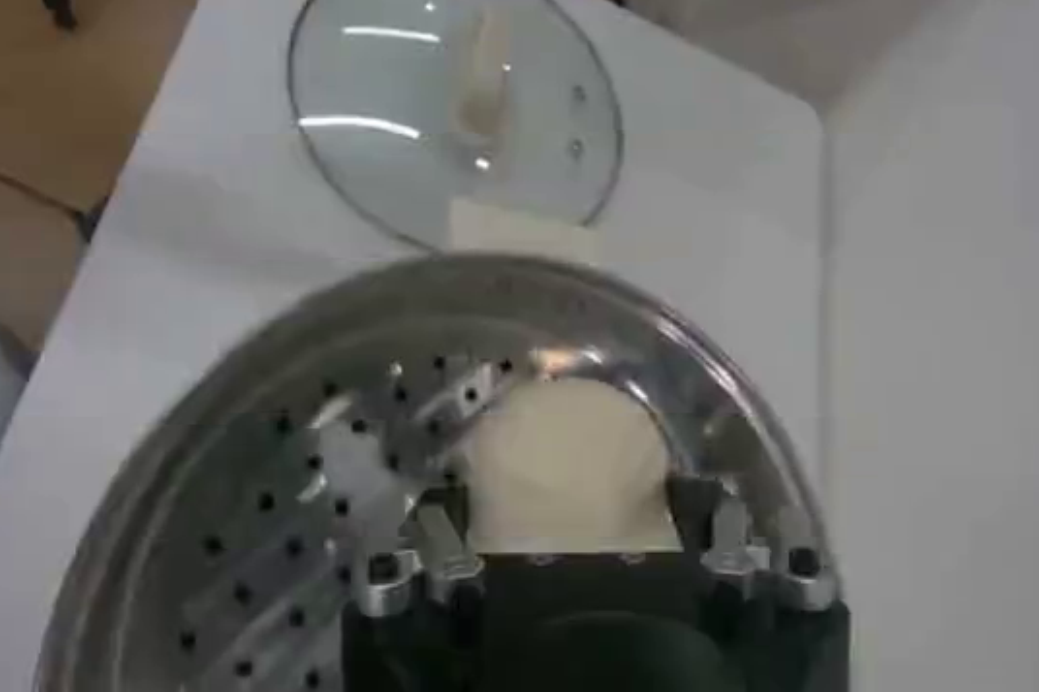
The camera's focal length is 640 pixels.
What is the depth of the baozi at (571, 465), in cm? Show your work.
Actual span: about 6.3 cm
Edges: (466, 469), (670, 463)
Apparent span = sqrt((670 - 466)^2 + (469 - 463)^2) = 204 px
Depth = focal length * actual span / apparent span = 640 * 6.3 / 204 = 19.8 cm
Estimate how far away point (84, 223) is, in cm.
106.0
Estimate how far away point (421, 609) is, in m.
0.123
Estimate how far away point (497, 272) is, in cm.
26.7
